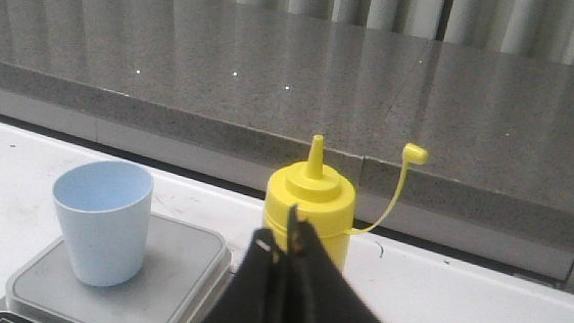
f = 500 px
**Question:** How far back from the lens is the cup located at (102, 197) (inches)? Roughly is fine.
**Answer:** 17 in

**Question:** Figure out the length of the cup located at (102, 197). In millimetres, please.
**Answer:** 99 mm

